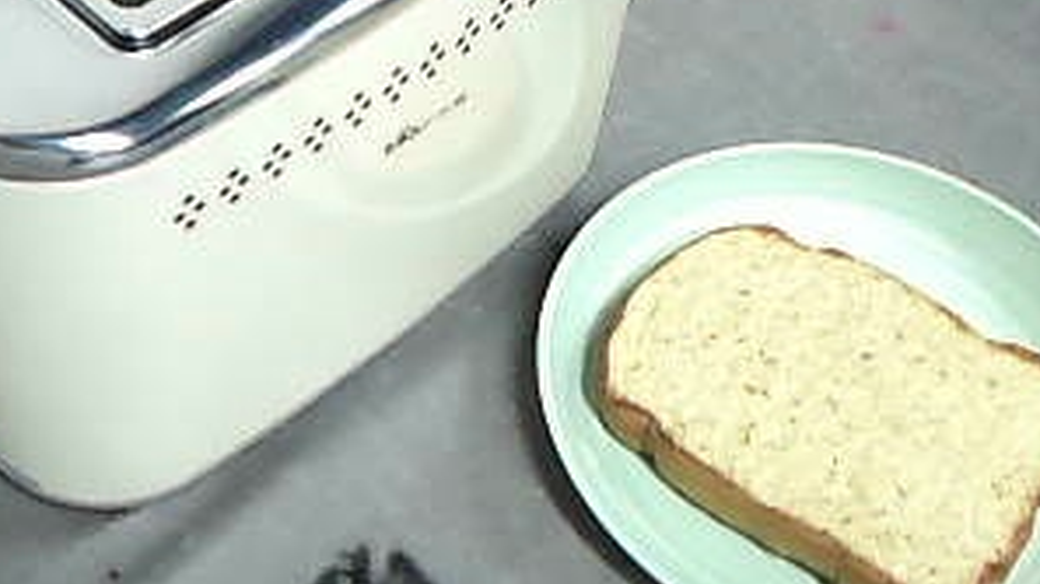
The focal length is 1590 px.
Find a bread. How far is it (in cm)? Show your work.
Pixel: (803, 389)
Opposite edges: (624, 302), (1032, 526)
Apparent size = √((1032 - 624)² + (526 - 302)²) = 465 px
Real size ≈ 14.0 cm
Distance from the camera = focal length · real size / apparent size = 1590 · 14.0 / 465 = 47.9 cm
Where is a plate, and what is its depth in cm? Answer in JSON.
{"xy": [943, 232], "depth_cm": 56.6}
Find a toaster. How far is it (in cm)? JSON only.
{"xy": [162, 145], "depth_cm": 36.0}
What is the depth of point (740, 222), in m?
0.561
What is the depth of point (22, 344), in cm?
41.1
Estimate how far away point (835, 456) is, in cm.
49.1
